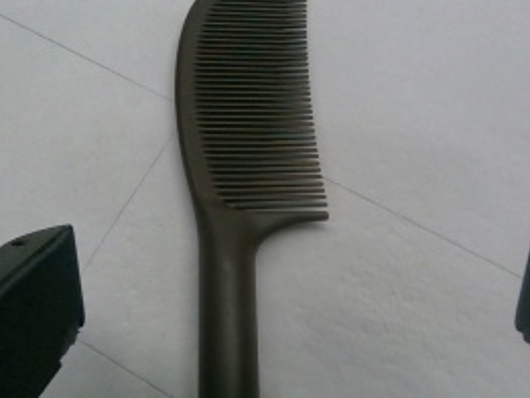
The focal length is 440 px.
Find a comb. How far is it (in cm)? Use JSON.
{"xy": [250, 179], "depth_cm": 16.0}
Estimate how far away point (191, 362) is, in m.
0.149
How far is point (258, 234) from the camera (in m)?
0.155
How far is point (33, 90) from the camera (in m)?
0.174
